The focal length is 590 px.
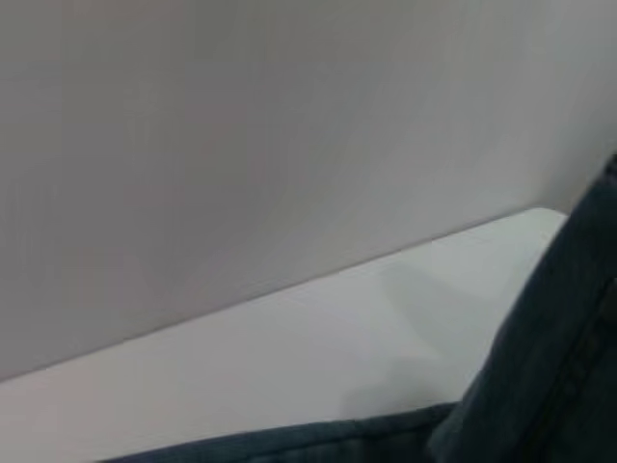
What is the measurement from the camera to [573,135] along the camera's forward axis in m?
0.633

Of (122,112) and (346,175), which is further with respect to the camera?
(346,175)

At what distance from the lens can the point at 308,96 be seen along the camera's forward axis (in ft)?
1.113

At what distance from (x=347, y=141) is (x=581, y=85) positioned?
12.70 inches

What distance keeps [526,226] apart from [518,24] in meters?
0.265

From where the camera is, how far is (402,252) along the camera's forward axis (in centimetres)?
52.8

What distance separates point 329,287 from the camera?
1.469ft

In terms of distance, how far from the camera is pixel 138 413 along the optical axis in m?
0.301

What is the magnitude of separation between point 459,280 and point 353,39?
24.7 cm

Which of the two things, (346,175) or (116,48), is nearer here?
(116,48)

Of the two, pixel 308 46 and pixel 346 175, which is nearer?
pixel 308 46

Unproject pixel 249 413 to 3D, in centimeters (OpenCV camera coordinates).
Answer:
(-2.8, 9.6, 31.5)

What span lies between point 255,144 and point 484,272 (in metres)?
0.287

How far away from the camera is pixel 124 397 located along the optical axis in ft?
1.014

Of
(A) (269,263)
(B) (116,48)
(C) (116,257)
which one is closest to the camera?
(B) (116,48)

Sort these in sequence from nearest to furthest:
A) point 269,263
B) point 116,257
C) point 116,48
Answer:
point 116,48 → point 116,257 → point 269,263

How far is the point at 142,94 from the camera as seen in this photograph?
26.8 centimetres

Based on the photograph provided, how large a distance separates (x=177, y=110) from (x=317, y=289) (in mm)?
200

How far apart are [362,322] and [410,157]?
13.0 cm

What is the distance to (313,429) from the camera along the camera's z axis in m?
0.308

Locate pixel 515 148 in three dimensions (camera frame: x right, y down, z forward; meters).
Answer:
(0.199, -0.080, 0.552)

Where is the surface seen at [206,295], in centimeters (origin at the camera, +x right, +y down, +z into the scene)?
(-6.0, 3.9, 37.0)

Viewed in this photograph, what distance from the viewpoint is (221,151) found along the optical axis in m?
0.316
